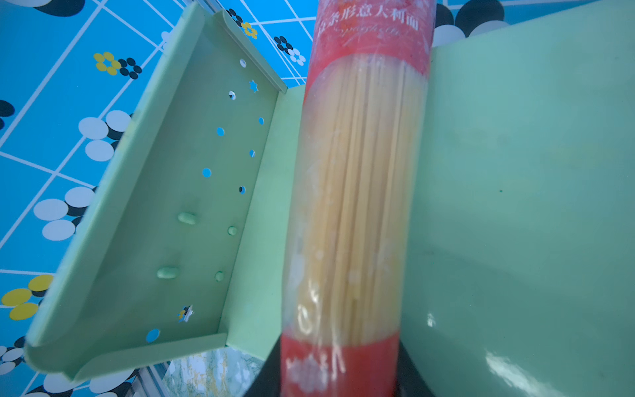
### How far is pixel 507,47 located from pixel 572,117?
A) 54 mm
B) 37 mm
A

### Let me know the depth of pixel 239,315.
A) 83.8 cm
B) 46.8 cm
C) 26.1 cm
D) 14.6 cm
D

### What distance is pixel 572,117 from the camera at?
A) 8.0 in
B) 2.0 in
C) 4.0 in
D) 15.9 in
C

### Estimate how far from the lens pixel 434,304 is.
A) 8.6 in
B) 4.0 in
B

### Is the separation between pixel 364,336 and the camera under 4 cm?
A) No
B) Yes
A

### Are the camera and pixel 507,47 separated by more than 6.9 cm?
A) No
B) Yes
B

